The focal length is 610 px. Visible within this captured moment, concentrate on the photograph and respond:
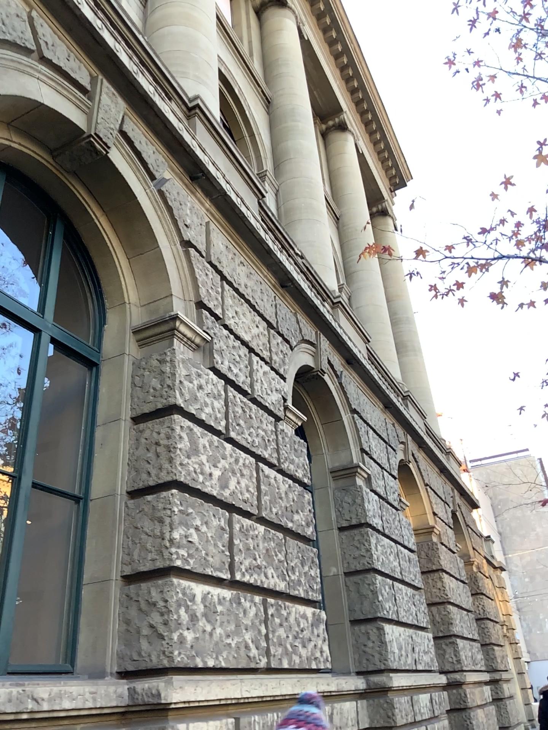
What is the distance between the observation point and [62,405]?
4594 millimetres

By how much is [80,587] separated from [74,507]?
0.61 metres

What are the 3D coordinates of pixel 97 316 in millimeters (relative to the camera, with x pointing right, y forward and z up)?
(-1306, 4504, 305)

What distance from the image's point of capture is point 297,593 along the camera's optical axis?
15.9ft

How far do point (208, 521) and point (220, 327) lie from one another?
5.35 feet

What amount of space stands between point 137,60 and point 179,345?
215cm

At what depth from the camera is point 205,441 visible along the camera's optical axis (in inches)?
166

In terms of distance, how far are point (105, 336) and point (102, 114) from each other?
4.99 ft

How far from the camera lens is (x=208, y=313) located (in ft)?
15.8

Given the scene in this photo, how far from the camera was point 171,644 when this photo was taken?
3.32 meters

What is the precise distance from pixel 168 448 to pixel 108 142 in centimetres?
212

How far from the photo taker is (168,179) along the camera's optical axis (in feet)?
15.7

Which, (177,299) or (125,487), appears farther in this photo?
(177,299)

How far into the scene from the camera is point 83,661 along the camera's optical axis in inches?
133

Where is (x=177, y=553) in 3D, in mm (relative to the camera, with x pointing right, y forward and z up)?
(-565, 3574, -1155)

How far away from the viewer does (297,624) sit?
4.64 m

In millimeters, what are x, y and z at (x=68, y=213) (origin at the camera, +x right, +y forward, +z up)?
(-1480, 4391, 1042)

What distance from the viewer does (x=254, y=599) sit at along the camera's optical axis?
4.15 metres

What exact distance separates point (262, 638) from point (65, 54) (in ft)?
13.3
